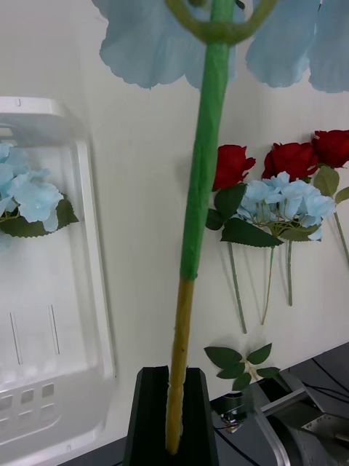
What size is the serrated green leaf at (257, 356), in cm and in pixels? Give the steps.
Physical span ≈ 4.4 cm
Edges: (249, 361), (270, 350)
Span in pixels = √((270 - 249)² + (361 - 350)²) = 24 px
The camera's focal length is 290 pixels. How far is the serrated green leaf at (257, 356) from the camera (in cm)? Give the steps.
Distance from the camera = focal length × physical span / span in pixels = 290 × 4.4 / 24 = 53.2 cm
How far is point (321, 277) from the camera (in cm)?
59.2
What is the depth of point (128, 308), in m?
0.44
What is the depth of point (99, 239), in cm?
41.5
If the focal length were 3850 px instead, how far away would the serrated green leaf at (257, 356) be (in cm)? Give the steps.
Distance from the camera = focal length × physical span / span in pixels = 3850 × 4.4 / 24 = 705.8 cm
